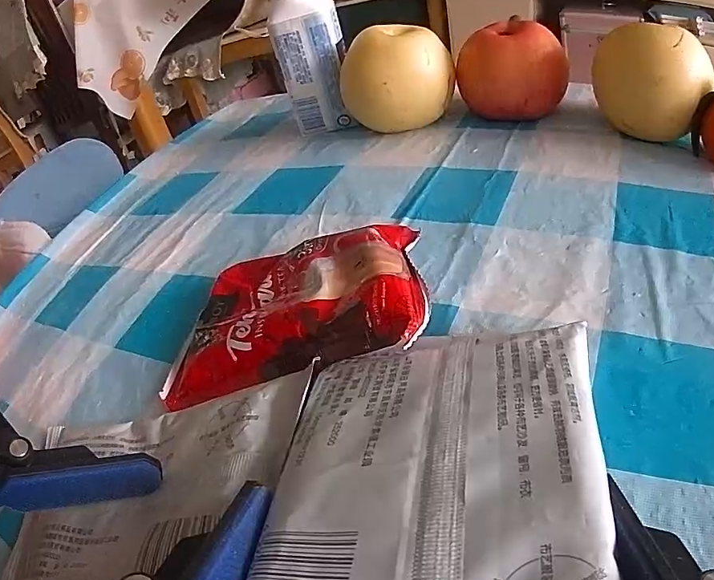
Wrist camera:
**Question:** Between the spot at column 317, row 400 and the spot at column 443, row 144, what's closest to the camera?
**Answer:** the spot at column 317, row 400

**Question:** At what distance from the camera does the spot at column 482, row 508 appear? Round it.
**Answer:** roughly 9cm

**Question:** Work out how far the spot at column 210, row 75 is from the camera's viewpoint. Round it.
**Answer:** roughly 136cm

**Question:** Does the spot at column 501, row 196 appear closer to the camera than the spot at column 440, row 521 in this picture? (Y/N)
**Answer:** N

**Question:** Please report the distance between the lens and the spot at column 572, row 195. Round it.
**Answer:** roughly 23cm

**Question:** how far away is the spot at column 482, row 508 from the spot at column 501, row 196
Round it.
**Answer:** roughly 19cm

